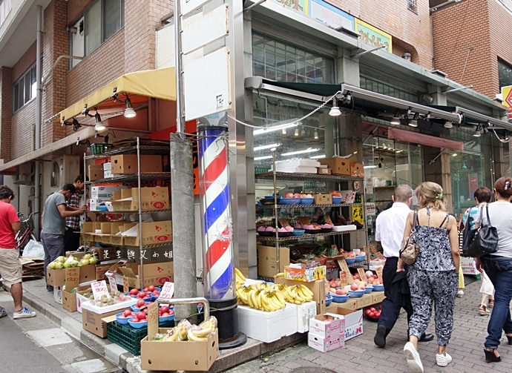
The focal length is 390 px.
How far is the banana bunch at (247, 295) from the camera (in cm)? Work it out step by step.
Edge pixels: (252, 284), (252, 308)
Actual span ≈ 31.1 cm
Apparent span = 308 - 284 = 24 px
Depth = focal length * actual span / apparent span = 390 * 31.1 / 24 = 505.4 cm
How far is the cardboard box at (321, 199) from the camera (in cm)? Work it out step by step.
Edge pixels: (314, 198), (332, 198)
Actual span ≈ 35.5 cm
Apparent span = 332 - 314 = 18 px
Depth = focal length * actual span / apparent span = 390 * 35.5 / 18 = 769.2 cm
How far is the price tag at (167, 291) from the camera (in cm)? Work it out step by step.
Edge pixels: (166, 281), (166, 298)
Actual span ≈ 23.1 cm
Apparent span = 298 - 281 = 17 px
Depth = focal length * actual span / apparent span = 390 * 23.1 / 17 = 529.9 cm
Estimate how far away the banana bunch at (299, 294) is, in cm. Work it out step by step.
Edge pixels: (285, 294), (313, 294)
Actual span ≈ 37.6 cm
Apparent span = 313 - 285 = 28 px
Depth = focal length * actual span / apparent span = 390 * 37.6 / 28 = 523.7 cm
